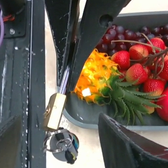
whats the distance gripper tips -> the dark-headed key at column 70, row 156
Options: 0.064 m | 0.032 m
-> 0.032 m
